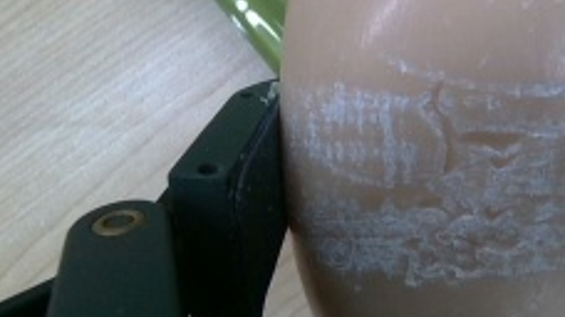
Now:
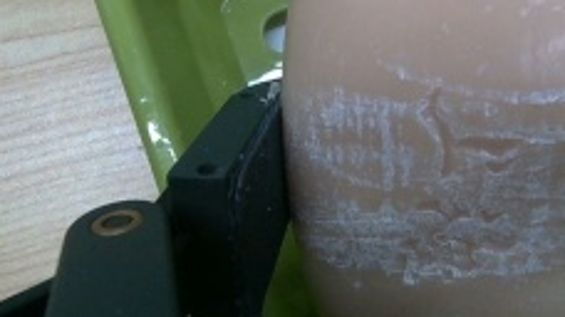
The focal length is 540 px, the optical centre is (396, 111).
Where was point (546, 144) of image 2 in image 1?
moved
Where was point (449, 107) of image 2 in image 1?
moved
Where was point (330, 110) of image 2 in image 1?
moved
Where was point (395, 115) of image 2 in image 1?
moved
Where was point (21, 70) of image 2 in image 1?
out of view
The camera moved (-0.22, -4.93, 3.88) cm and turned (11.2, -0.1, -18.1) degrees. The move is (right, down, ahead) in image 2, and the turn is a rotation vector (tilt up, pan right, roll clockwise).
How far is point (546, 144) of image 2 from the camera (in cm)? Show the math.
Same point in image 1: it moved, so can't triangulate
Depth by eye ≈ 6.8 cm
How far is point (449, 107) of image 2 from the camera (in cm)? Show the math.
Same point in image 1: it moved, so can't triangulate
Depth by eye ≈ 6.6 cm
